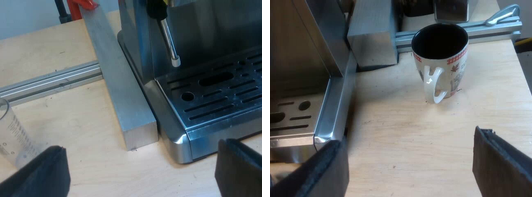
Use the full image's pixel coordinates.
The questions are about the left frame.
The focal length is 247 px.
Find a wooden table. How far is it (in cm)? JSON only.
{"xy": [74, 123], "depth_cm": 43.4}
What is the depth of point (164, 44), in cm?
36.9
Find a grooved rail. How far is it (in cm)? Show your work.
Position in the image: (49, 82)
Opposite edges: (47, 73), (53, 94)
Span in the image = √((53 − 47)² + (94 − 73)²) = 22 px
Actual span ≈ 4.5 cm
Depth = focal length × actual span ÷ span in the image = 247 × 4.5 ÷ 22 = 50.5 cm
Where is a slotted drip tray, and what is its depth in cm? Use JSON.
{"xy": [221, 90], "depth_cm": 36.1}
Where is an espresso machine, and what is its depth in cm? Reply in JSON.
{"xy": [135, 37], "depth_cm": 36.9}
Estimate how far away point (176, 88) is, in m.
0.380
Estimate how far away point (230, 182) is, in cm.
10.5
